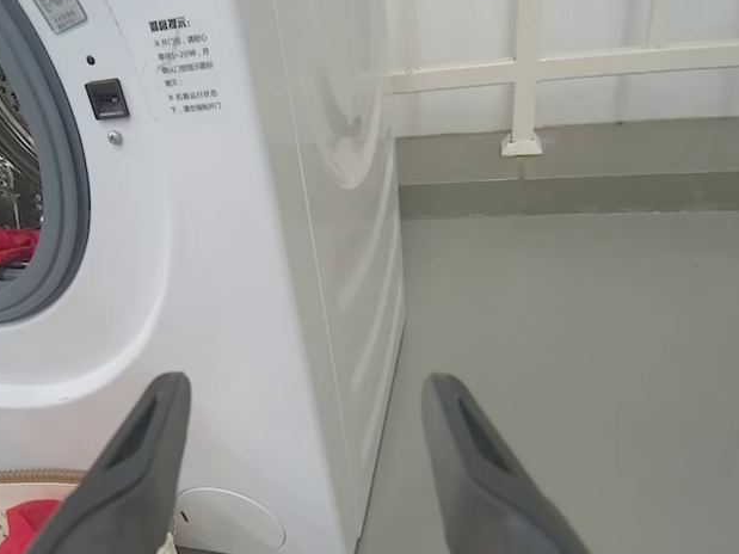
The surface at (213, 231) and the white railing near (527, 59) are 81cm apart.
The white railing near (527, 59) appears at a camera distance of 98cm.
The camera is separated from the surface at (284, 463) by 42cm.
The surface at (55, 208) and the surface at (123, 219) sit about 4cm from each other.
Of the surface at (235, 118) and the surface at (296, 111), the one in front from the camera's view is the surface at (235, 118).
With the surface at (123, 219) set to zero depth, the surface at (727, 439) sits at 25cm.
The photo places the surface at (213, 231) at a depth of 32cm.
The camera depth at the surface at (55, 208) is 34cm.
